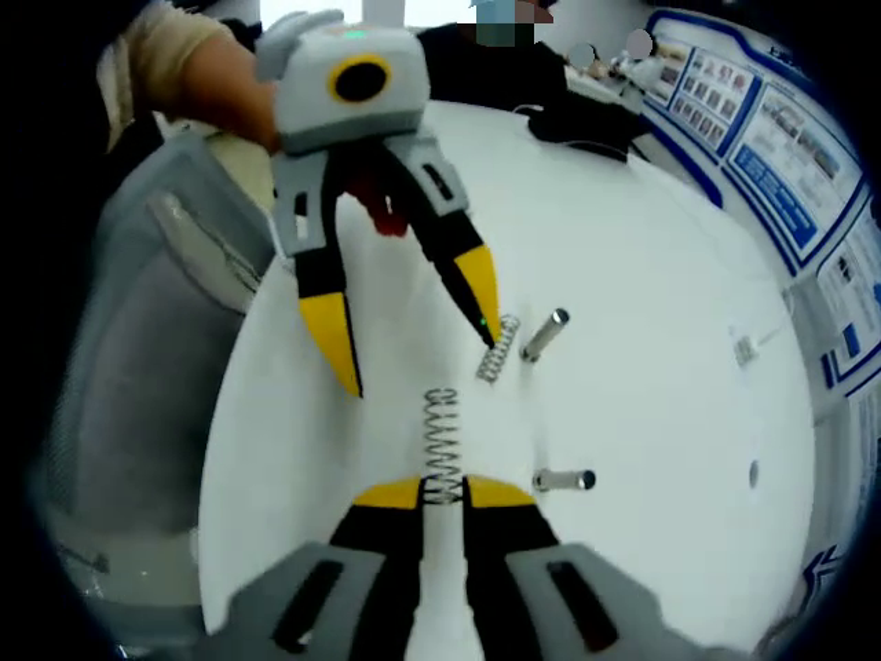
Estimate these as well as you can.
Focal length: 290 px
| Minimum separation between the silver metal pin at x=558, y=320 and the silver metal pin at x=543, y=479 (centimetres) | 8.1 centimeters |
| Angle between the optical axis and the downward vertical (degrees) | 28 deg |
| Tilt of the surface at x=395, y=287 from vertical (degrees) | 90 deg |
